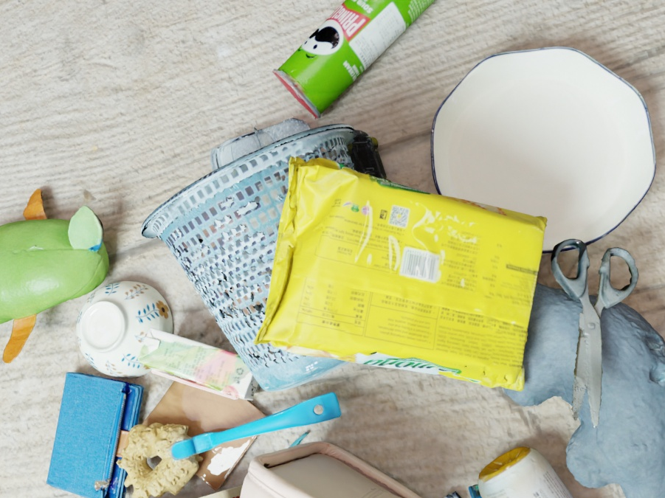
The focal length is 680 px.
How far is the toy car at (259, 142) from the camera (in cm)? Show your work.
Opposite edges: (210, 161), (303, 120)
Physical size: about 11.3 cm
Apparent size = sqrt((303 - 210)^2 + (161 - 120)^2) = 102 px
Depth = focal length * physical size / apparent size = 680 * 11.3 / 102 = 75.3 cm
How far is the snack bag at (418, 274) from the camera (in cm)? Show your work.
Opposite edges: (275, 248), (533, 298)
Physical size: about 21.4 cm
Apparent size = sqrt((533 - 275)^2 + (298 - 248)^2) = 263 px
Depth = focal length * physical size / apparent size = 680 * 21.4 / 263 = 55.3 cm
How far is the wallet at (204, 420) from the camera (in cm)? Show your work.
Opposite edges: (165, 393), (245, 454)
Physical size: about 11.1 cm
Apparent size = sqrt((245 - 165)^2 + (454 - 393)^2) = 101 px
Depth = focal length * physical size / apparent size = 680 * 11.1 / 101 = 74.7 cm
